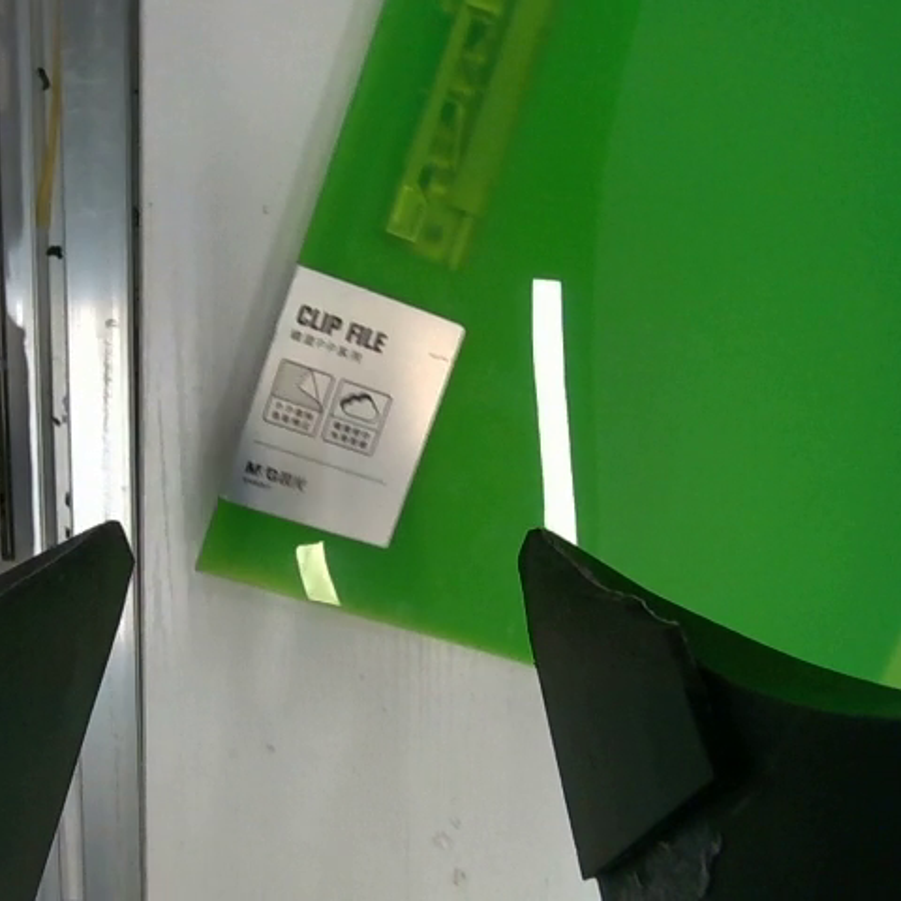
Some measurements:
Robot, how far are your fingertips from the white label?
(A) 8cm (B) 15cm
(A) 8cm
